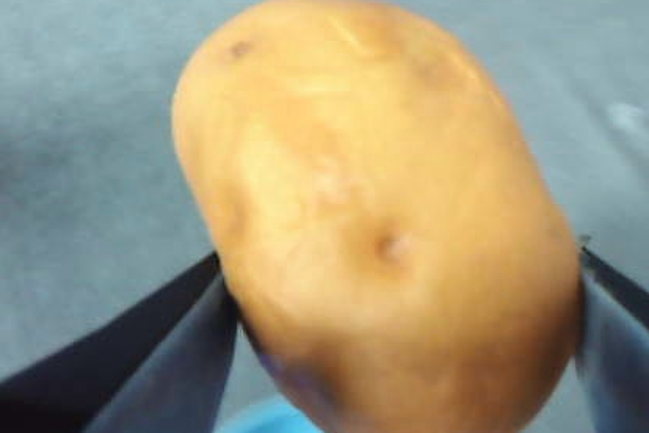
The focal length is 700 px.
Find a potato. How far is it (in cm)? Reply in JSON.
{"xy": [391, 231], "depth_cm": 9.5}
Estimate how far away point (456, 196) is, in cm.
9.9
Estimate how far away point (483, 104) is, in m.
0.111
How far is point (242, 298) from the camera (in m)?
0.104
